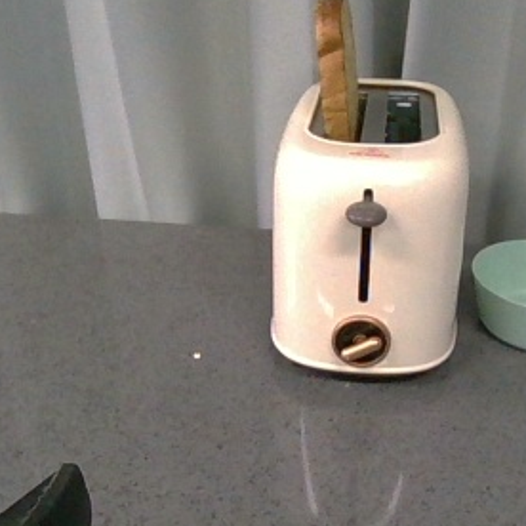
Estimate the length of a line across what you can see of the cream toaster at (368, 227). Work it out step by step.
True span ≈ 12.1 cm
Opposite edges: (275, 225), (464, 230)
Span in pixels = sqrt((464 - 275)^2 + (230 - 225)^2) = 189 px
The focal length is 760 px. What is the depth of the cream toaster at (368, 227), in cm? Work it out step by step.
Depth = focal length * true span / span in pixels = 760 * 12.1 / 189 = 48.7 cm
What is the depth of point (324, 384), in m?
0.544
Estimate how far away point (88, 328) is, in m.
0.610
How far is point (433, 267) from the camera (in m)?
0.486
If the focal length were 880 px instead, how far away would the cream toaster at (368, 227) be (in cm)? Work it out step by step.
Depth = focal length * true span / span in pixels = 880 * 12.1 / 189 = 56.3 cm
